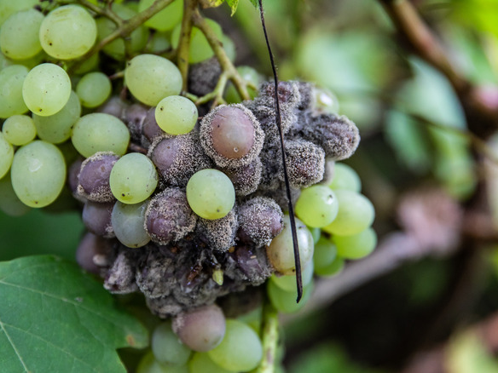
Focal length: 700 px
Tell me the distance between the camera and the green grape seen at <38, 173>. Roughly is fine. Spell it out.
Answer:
Seven inches
